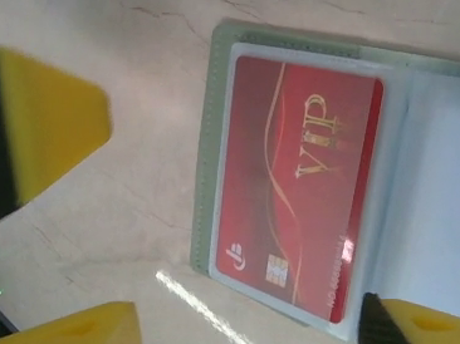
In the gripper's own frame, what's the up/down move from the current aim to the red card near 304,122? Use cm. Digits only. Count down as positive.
-0.4

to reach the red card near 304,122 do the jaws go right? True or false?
true

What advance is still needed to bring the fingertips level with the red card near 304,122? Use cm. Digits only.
8.4

